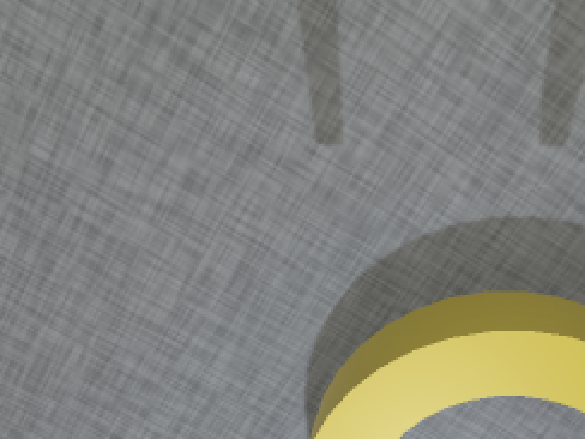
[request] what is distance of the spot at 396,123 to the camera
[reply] Roughly 0.202 meters.
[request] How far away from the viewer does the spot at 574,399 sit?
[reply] I'd say 0.192 meters.
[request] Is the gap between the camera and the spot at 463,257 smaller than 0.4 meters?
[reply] Yes
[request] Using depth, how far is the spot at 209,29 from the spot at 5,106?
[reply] 0.055 meters or so.
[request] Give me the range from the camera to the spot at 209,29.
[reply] Somewhere near 0.203 meters.
